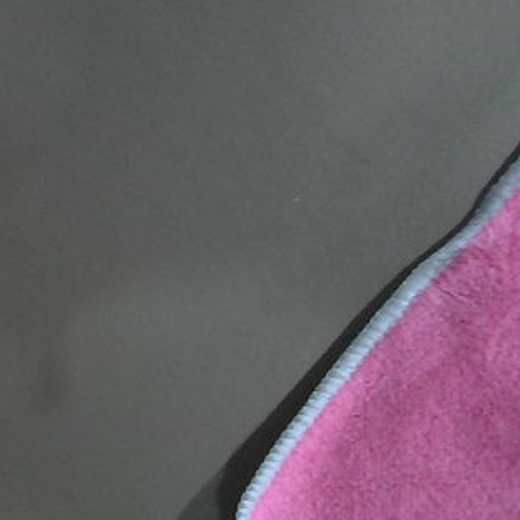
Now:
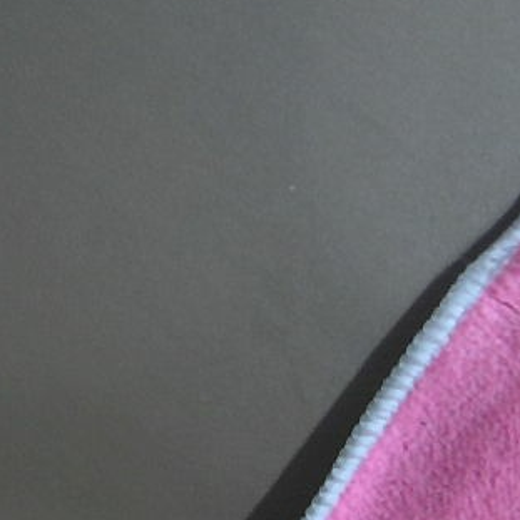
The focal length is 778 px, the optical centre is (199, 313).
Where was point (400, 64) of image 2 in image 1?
[382, 113]
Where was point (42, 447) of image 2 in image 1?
[103, 377]
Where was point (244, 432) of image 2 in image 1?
[251, 375]
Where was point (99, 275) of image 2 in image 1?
[152, 255]
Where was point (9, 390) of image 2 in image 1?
[82, 335]
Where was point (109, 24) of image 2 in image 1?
[170, 72]
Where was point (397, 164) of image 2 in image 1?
[374, 187]
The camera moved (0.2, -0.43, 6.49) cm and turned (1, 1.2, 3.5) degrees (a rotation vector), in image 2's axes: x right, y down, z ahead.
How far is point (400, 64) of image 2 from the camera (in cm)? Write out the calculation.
Same point in image 1: (382, 113)
Lens distortion: small
Without the rotation = (382, 113) rotated by (-1, -1.2, -3.5) degrees = (352, 118)
Parallax in y = 118 - 64 = 54 px
Pixels from centre = 118 - 313 = -195 px
Depth = (focal length · move down - pixels from centre · move ahead) / parallax = (778 · (-0.43) - (-195) · 6.49) / 54 = (-334.54 - (-1265.55)) / 54 = 931.01 / 54 = 17.2 cm
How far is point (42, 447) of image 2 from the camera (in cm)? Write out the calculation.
Same point in image 1: (103, 377)
Lens distortion: small
Without the rotation = (103, 377) rotated by (-1, -1.2, -3.5) degrees = (91, 397)
Parallax in y = 397 - 447 = -50 px
Pixels from centre = 397 - 313 = 84 px
Depth = (focal length · move down - pixels from centre · move ahead) / parallax = (778 · (-0.43) - 84 · 6.49) / (-50) = (-334.54 - 545.16) / (-50) = -879.7 / (-50) = 17.6 cm
